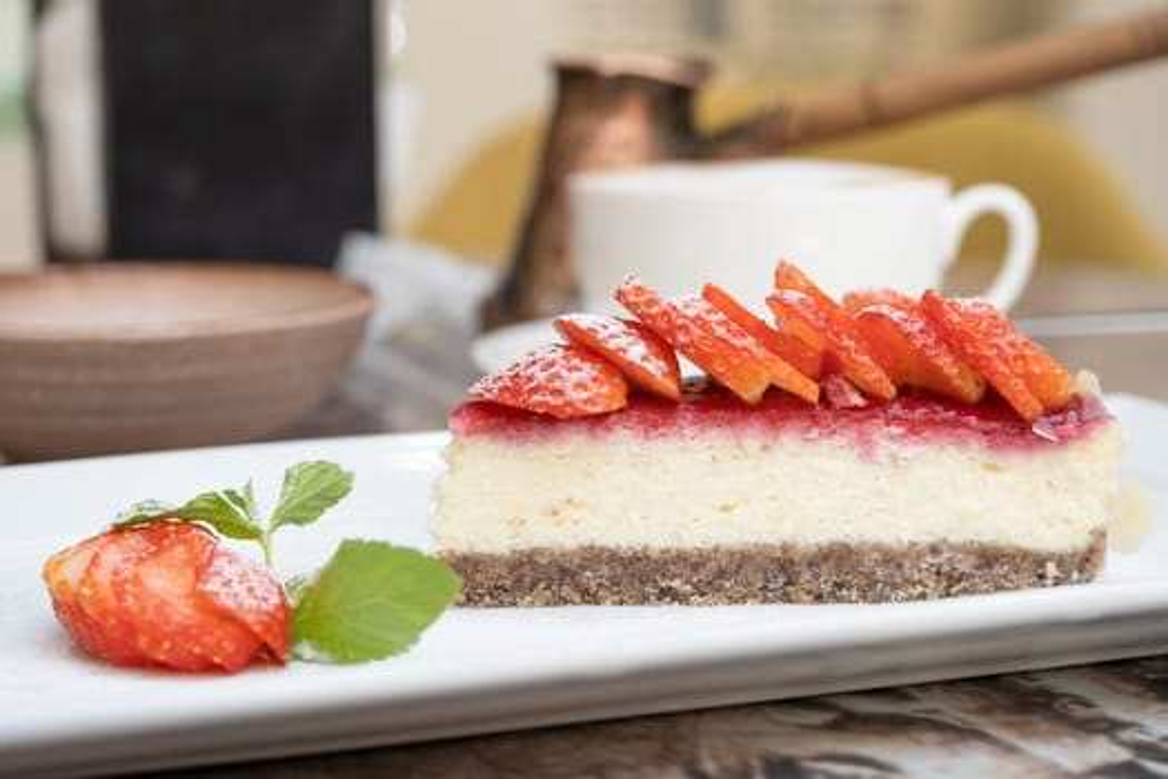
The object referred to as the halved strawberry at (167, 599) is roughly 0.039 metres long.
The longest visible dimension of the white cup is 0.113 metres.
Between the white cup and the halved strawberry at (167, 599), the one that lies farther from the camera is the white cup.
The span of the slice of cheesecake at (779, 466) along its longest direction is 0.119 metres.
